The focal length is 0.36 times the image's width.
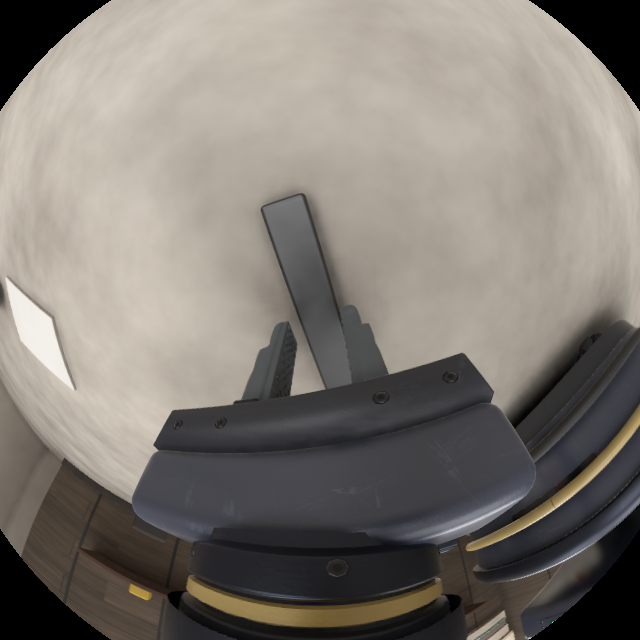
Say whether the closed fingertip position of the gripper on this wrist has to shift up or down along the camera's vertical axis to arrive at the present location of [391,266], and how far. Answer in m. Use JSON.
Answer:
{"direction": "up", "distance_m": 0.043}

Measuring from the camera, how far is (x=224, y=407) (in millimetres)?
71

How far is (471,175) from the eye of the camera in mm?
122

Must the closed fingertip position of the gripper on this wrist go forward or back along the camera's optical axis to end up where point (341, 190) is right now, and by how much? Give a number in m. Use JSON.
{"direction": "back", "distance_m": 0.022}

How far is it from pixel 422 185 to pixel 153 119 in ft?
0.702

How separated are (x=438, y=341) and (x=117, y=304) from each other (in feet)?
1.022

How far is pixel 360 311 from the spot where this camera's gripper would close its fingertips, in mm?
38

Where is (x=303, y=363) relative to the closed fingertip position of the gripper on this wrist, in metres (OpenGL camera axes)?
(-0.013, -0.033, -0.040)

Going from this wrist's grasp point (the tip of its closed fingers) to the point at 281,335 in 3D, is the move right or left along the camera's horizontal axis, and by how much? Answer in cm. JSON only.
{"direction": "left", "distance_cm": 2.2}

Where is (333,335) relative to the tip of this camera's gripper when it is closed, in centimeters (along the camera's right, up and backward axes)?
(1.1, -0.7, -1.3)

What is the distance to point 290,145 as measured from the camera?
119 millimetres

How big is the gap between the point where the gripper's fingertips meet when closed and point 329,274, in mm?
36

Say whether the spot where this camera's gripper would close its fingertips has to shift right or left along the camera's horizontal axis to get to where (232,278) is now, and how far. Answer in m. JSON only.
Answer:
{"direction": "left", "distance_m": 0.063}

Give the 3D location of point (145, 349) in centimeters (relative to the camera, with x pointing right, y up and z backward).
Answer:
(-18.2, -3.1, -19.1)

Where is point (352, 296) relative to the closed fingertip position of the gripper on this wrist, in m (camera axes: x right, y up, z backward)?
(0.025, 0.022, -0.012)

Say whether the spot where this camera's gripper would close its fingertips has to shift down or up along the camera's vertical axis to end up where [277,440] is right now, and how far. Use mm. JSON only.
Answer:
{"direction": "down", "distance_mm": 27}

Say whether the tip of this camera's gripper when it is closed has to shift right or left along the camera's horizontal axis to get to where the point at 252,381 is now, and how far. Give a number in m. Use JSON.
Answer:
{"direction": "left", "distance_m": 0.030}

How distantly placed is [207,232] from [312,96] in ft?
0.400

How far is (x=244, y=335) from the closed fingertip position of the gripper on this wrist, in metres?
0.067

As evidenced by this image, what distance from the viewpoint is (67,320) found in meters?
0.175
